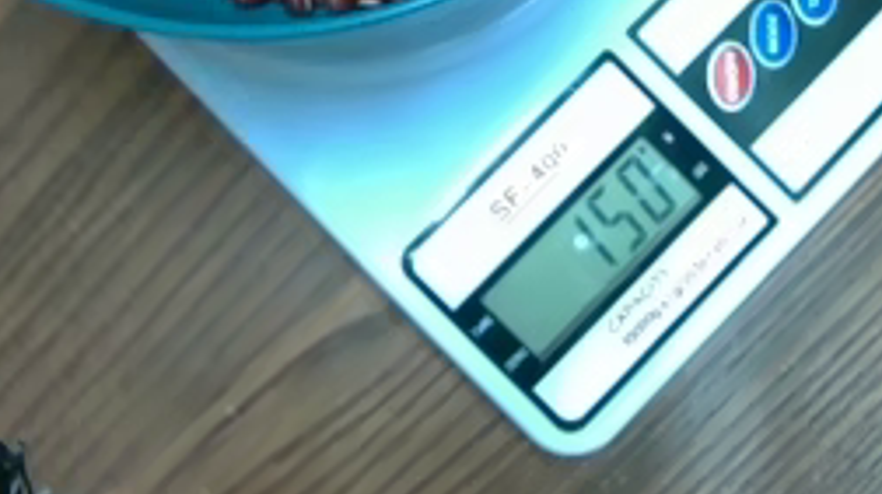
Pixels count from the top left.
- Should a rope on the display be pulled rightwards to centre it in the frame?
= no
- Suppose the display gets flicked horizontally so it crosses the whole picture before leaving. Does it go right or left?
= left
